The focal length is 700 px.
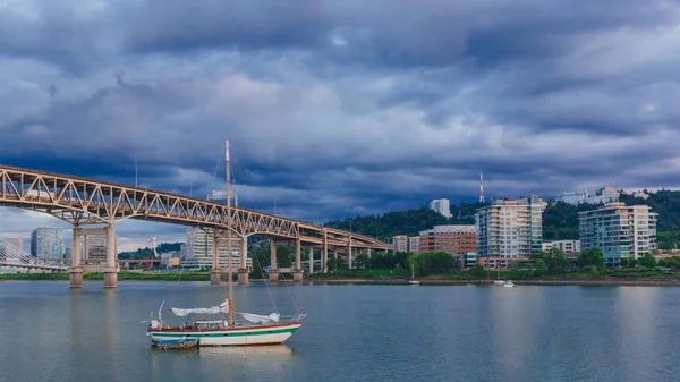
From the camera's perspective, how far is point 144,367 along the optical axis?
48.5 m

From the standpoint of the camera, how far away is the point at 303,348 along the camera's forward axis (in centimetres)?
5697

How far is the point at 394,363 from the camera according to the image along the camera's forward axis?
50.6 m

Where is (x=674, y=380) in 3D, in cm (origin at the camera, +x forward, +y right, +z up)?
(4409, 2111, -1193)

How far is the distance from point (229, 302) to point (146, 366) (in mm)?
11641

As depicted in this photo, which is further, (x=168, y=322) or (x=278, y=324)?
(x=168, y=322)

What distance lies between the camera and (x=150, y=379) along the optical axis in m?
44.7

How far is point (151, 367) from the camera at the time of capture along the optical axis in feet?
159

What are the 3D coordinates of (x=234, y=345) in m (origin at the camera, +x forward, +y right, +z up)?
(57.00, -8.63, -12.56)

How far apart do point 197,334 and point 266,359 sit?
7.71 m

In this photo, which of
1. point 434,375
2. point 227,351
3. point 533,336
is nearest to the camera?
point 434,375

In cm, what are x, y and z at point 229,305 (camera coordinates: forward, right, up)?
(5956, -941, -974)

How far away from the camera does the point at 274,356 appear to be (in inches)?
2094

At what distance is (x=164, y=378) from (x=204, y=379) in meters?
2.60

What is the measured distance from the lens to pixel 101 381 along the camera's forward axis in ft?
143

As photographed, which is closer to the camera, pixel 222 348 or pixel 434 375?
pixel 434 375

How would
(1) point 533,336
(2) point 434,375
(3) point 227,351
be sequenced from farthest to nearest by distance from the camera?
1. (1) point 533,336
2. (3) point 227,351
3. (2) point 434,375

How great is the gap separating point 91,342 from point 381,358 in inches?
1021

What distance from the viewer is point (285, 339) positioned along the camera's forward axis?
5856 centimetres

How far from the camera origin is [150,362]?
167 feet

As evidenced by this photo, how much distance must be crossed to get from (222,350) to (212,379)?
10.9 meters

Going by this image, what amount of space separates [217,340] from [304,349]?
713 centimetres

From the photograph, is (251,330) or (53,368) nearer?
(53,368)
